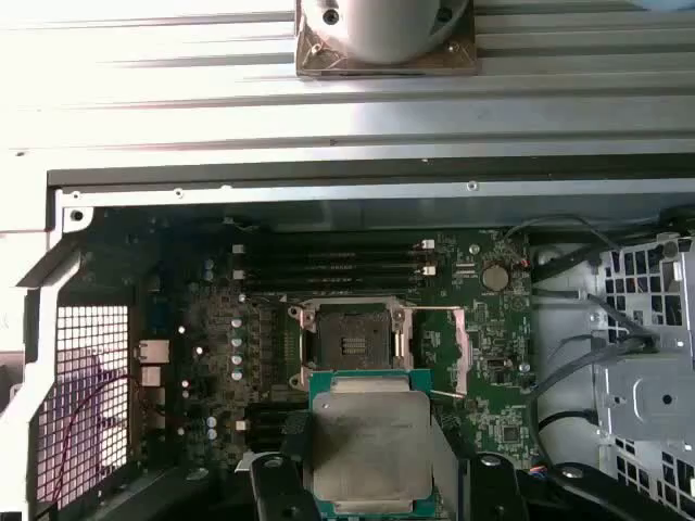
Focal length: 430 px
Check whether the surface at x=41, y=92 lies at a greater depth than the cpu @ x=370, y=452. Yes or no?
Yes.
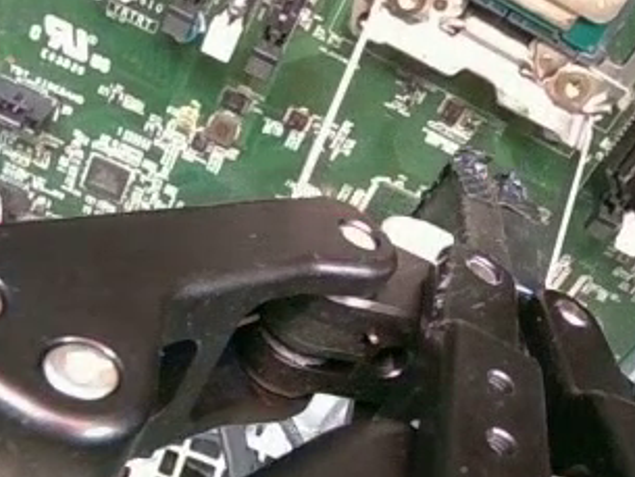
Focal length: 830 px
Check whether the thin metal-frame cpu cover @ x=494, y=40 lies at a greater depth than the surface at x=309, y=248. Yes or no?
Yes.
